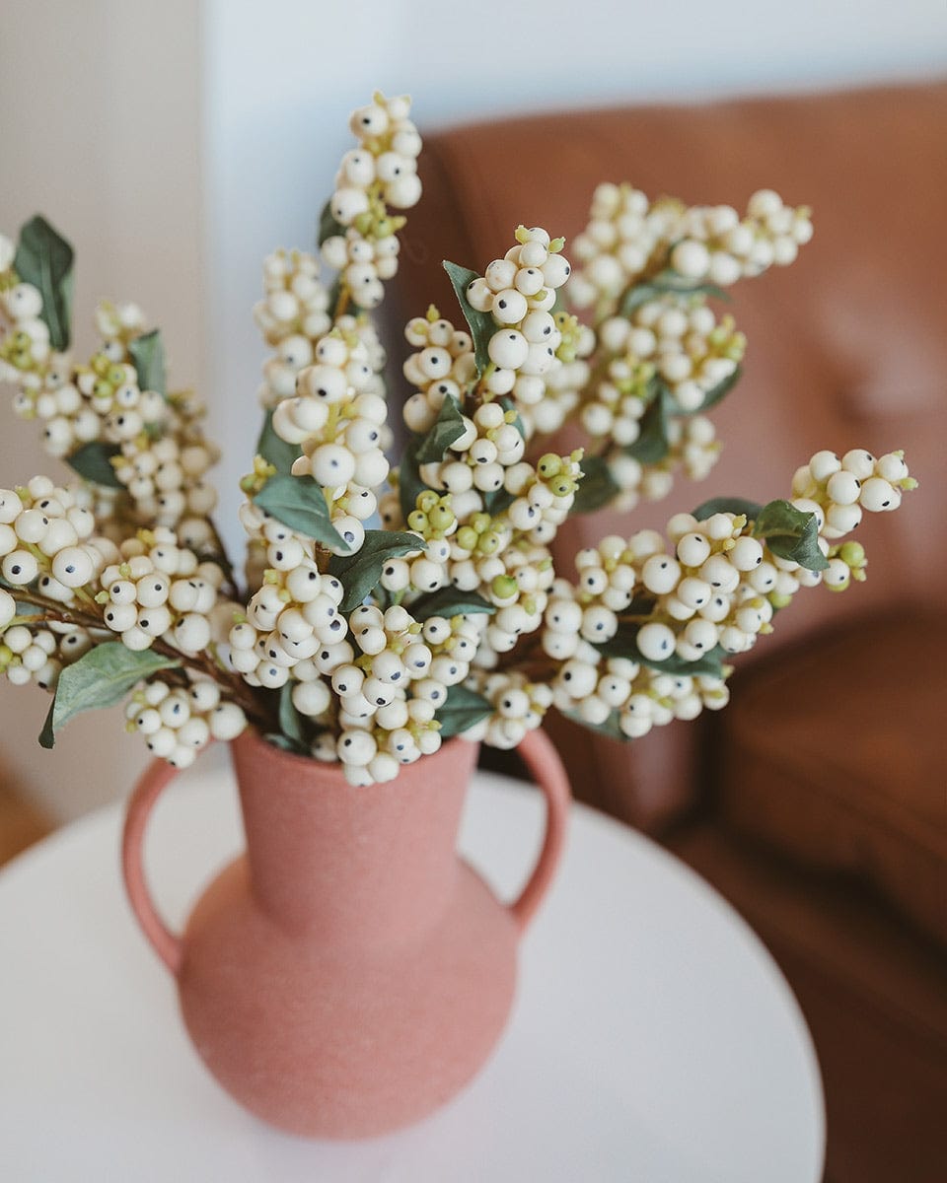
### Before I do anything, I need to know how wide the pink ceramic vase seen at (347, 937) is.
17.5 cm

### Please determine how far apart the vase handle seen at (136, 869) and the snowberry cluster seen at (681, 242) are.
35.6 cm

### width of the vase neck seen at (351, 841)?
8.6 cm

